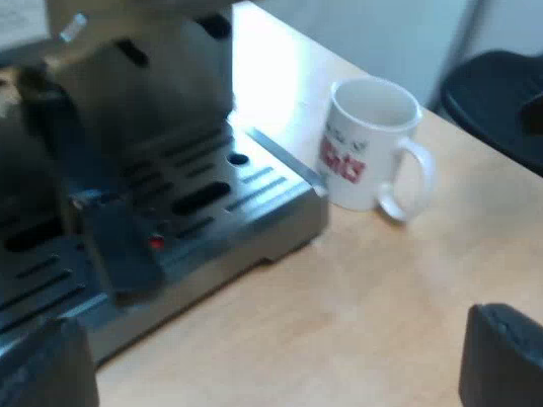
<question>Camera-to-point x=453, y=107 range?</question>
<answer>111.3 cm</answer>
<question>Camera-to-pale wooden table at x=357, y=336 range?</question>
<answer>46.5 cm</answer>
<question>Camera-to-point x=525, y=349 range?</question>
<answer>9.5 cm</answer>
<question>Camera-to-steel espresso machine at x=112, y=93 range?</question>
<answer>44.6 cm</answer>
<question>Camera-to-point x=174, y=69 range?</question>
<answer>47.7 cm</answer>
